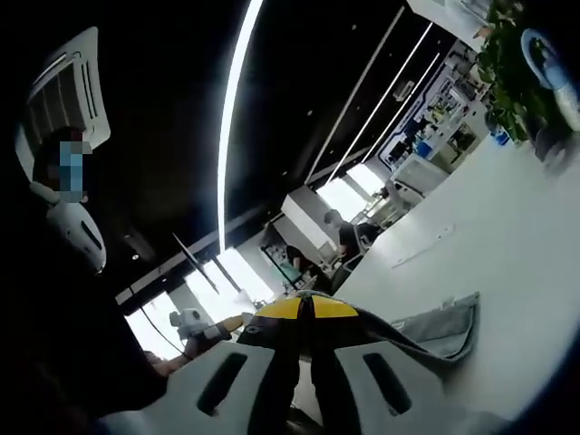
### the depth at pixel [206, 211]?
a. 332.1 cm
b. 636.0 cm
a.

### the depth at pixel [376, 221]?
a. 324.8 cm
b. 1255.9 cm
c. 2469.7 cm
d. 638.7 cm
a.

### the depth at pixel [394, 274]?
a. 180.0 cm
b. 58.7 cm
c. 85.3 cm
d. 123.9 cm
b.

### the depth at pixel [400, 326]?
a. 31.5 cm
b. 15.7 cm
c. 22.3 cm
a.

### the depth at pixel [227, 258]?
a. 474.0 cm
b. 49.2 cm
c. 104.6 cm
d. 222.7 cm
a.

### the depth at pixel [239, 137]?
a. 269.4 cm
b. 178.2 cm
a.

